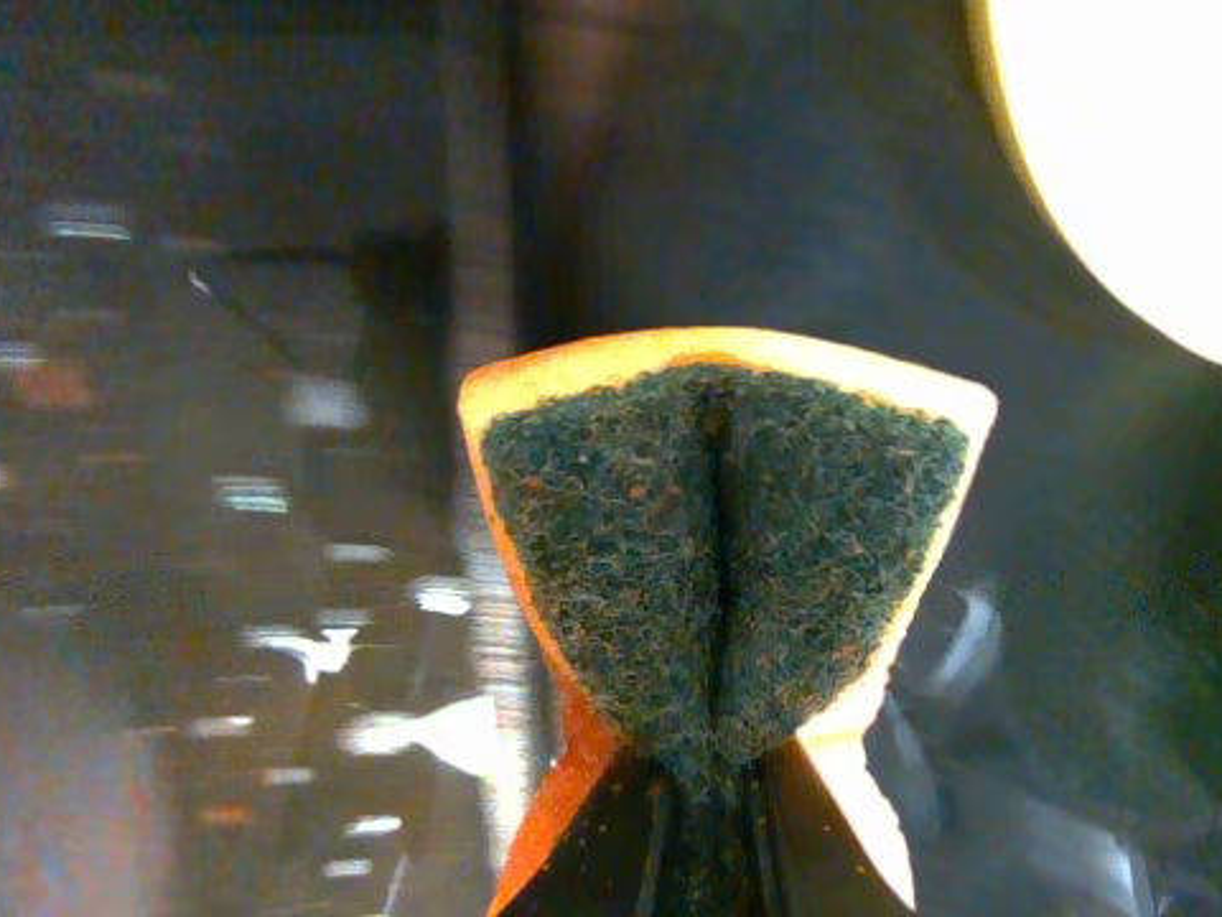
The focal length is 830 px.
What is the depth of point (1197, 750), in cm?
23.1
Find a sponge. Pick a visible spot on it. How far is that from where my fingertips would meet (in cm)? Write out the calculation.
Where the fingertips would meet: pixel (698, 753), depth: about 9.5 cm
Sponge: pixel (726, 467), depth: about 8.2 cm
Forward = object depth - fingertip depth = 8.2 - 9.5 = -1.3 cm
Right of the fingertips: about 0.3 cm
Down from the fingertips: about -3.3 cm
Distance = sqrt(forward^2 + right^2 + down^2) = sqrt((-1.3)^2 + 0.3^2 + (-3.3)^2) = 3.6 cm
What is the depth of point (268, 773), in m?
0.156
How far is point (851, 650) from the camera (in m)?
0.084
